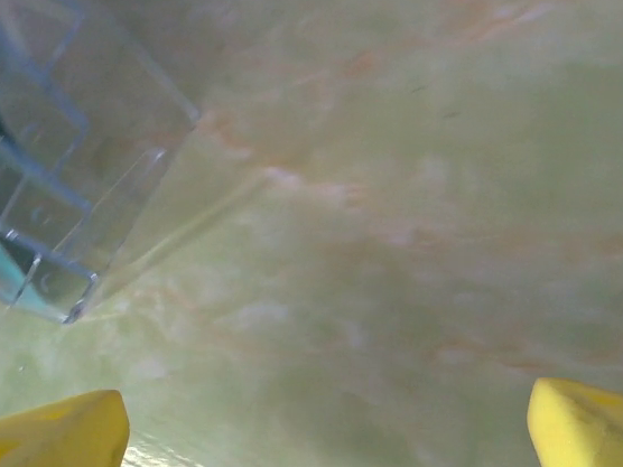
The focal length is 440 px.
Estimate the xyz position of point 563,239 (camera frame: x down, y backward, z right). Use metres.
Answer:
(0.002, -0.147, 0.086)

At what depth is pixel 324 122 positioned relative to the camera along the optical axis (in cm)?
17.7

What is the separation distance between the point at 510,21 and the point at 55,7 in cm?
22.1

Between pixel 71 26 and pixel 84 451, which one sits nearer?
pixel 84 451

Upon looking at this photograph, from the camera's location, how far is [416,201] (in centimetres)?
16.1

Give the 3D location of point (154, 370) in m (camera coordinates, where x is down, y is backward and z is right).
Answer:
(0.052, -0.165, -0.060)

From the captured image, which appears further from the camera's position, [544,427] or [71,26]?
[71,26]

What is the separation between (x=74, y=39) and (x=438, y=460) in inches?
9.68

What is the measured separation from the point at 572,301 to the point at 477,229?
3.8 centimetres

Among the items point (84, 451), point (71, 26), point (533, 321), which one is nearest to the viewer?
point (84, 451)

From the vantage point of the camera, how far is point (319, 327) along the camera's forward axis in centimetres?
15.7

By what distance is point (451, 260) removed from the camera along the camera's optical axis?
15.3cm

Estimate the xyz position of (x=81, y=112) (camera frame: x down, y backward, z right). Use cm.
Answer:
(-5.7, -20.5, -10.8)

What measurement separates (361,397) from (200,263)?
79mm

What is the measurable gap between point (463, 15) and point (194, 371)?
176mm

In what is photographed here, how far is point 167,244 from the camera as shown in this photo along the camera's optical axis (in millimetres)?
178

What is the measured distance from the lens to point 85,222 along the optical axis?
0.189 m

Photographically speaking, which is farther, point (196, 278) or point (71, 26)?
point (71, 26)

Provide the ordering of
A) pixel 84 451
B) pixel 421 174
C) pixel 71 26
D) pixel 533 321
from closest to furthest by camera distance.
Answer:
pixel 84 451 < pixel 533 321 < pixel 421 174 < pixel 71 26

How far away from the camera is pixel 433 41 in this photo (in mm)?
176

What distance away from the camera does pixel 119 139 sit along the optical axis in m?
0.196

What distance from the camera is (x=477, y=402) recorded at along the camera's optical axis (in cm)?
14.0

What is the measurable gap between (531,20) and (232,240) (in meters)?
0.146
